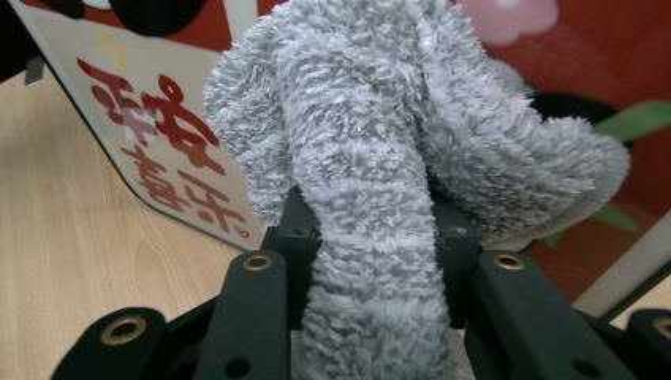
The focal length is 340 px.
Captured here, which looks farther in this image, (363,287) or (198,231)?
(198,231)

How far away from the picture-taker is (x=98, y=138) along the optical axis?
236mm

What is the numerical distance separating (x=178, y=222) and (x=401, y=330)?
0.24 meters

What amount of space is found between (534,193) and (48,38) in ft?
0.79

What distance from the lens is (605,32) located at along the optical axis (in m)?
0.08

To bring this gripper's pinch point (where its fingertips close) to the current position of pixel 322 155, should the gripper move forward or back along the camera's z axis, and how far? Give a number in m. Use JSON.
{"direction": "back", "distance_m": 0.031}

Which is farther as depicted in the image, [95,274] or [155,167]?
[95,274]

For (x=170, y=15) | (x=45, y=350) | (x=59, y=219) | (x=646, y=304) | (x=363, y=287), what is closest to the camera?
(x=363, y=287)

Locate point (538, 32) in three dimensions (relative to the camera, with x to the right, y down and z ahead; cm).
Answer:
(5.0, -3.9, 8.4)

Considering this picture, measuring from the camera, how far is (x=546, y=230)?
91 millimetres

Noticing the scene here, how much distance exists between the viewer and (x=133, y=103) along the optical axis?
7.29 inches

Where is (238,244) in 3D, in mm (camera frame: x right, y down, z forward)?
(-68, 38, 243)

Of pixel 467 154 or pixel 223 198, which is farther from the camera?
pixel 223 198

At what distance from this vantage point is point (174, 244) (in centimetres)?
26.1

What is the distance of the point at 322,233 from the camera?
0.263 ft

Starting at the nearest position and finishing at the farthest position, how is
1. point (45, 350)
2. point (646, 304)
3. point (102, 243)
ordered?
point (646, 304) < point (45, 350) < point (102, 243)

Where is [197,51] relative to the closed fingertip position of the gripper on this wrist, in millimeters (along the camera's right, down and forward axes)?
(-63, -63, 22)

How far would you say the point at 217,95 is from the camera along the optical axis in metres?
0.10

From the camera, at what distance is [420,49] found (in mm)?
78

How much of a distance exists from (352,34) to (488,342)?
0.07m

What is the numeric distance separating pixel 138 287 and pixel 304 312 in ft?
0.73

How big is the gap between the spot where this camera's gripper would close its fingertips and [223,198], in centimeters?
12.1

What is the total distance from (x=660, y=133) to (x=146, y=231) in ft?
0.98

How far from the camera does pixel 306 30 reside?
3.25 inches

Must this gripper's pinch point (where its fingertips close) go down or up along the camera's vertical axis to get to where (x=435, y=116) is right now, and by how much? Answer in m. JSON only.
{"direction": "up", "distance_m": 0.026}

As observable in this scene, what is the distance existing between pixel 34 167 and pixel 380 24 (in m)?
0.40

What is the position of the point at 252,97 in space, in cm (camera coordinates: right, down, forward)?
(-2.3, -2.6, 9.5)
